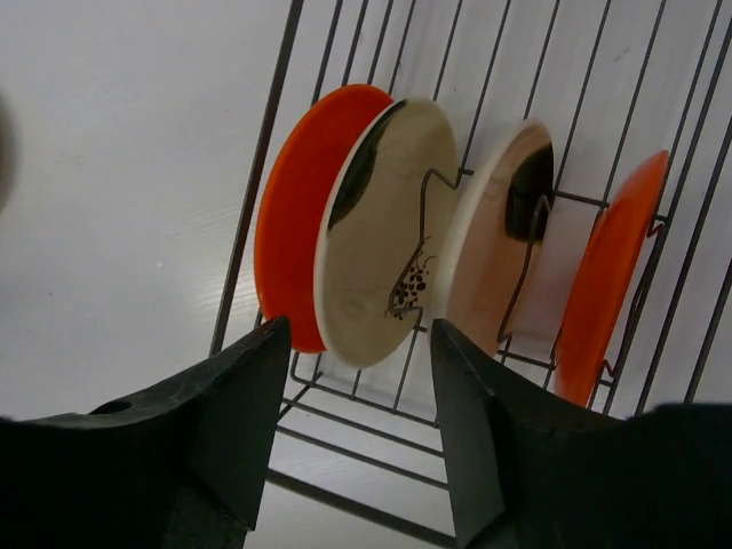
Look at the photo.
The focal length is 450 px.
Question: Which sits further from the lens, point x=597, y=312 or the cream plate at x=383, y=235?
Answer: cream plate at x=383, y=235

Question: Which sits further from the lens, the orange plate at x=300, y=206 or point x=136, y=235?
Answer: point x=136, y=235

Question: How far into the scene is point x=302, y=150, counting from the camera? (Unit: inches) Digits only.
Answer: 7.8

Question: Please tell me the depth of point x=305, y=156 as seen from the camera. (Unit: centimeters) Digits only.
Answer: 19.9

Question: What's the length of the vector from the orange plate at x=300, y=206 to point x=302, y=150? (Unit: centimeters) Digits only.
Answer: 2.5

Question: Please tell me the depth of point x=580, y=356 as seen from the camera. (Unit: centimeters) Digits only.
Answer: 18.2

